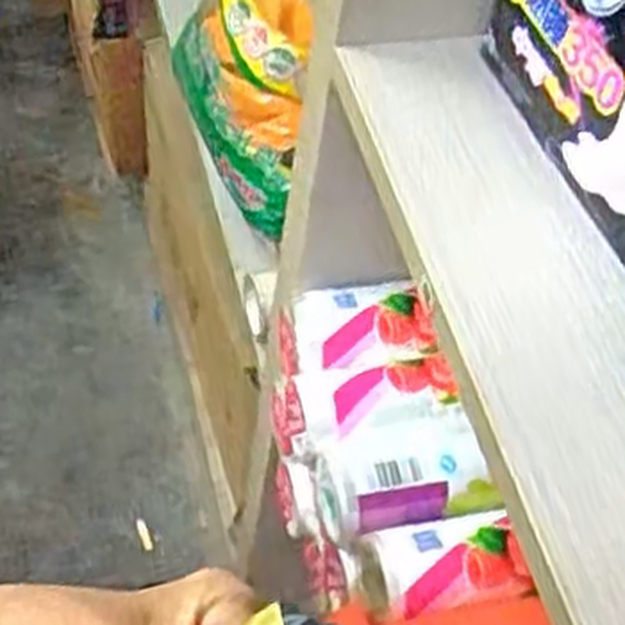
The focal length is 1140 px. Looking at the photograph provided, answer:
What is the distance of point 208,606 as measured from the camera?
0.302 metres

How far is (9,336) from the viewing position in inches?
48.61

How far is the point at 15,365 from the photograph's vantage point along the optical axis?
4.020 ft

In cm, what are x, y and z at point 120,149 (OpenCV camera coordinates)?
(-21.1, -17.9, 124.5)

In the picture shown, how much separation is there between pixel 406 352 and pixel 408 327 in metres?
0.015

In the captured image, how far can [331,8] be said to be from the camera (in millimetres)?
539

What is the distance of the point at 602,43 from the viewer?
1.412 ft

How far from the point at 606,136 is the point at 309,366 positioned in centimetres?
25.2

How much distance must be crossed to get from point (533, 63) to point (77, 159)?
3.083 feet

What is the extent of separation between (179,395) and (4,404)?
0.185 meters

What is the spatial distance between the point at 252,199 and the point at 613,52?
1.325 ft

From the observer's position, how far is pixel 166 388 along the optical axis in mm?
1225

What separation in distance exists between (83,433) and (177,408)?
0.105 metres

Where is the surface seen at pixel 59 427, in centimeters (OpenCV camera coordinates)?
(-27.1, 12.3, 121.0)

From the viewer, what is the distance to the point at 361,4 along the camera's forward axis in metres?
0.544

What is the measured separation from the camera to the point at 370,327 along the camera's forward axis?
0.651 m

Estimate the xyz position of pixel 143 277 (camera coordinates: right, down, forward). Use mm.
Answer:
(-185, -38, 1243)

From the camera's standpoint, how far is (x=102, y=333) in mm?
1242
